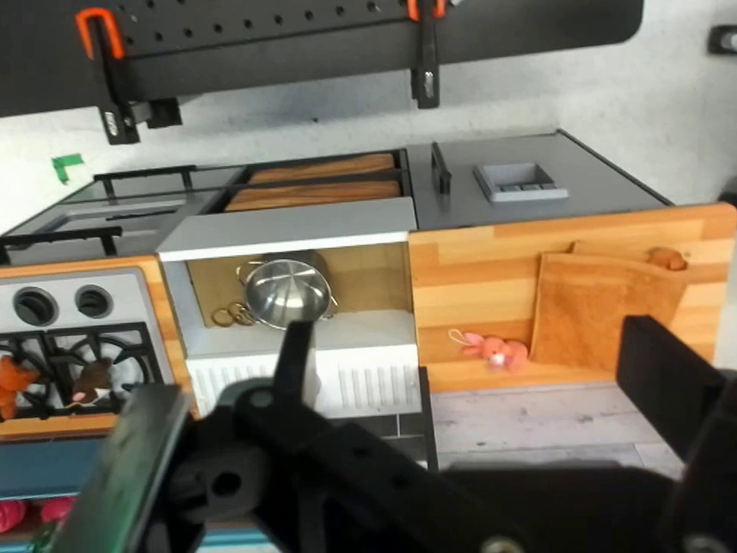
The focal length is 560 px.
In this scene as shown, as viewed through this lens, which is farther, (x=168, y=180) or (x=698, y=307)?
(x=168, y=180)

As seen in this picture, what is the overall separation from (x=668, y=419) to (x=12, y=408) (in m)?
0.876

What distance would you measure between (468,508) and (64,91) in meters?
0.567

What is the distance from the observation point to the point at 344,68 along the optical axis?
48.9 cm

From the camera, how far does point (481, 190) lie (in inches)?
33.65

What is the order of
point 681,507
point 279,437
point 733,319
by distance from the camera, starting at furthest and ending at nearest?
point 733,319, point 279,437, point 681,507

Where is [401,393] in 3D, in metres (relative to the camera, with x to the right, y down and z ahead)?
(0.047, 0.168, 0.805)

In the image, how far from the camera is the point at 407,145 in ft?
4.000

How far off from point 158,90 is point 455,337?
18.42 inches

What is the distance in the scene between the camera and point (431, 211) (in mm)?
780

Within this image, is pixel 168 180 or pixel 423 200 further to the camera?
pixel 168 180

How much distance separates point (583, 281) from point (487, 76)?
2.099 feet

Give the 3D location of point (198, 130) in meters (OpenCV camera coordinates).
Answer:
(-0.368, -0.317, 1.226)

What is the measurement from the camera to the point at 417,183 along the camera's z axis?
0.925 m

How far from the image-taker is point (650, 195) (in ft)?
2.551

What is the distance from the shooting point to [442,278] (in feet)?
2.369

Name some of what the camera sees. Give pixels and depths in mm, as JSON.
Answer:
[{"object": "pink toy", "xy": [499, 352], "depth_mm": 744}]

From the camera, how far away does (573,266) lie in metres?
0.693
